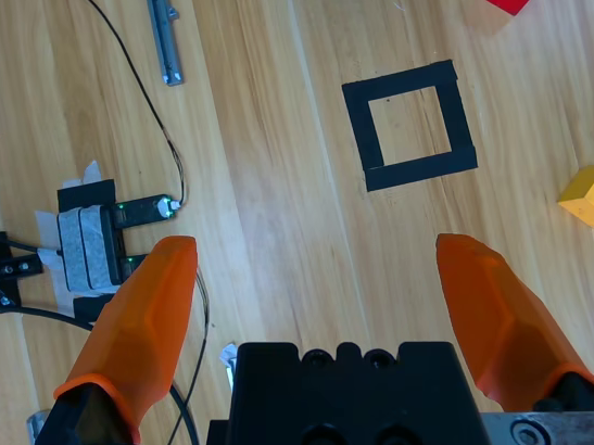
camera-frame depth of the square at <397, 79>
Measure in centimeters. The estimated depth of the square at <397, 79> from the camera is 39.0 cm.
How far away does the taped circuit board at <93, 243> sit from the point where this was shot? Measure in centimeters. In camera coordinates, the taped circuit board at <93, 243> has a depth of 37.7 cm.
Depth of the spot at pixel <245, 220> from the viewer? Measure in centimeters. Along the camera's viewing axis, the spot at pixel <245, 220> is 39.2 cm out.
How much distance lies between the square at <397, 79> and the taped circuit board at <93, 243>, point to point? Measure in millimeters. The distance from the square at <397, 79> to the taped circuit board at <93, 243> is 312 mm.
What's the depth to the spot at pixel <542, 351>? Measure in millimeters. The spot at pixel <542, 351> is at a depth of 95 mm.
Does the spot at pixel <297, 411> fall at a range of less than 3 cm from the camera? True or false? false
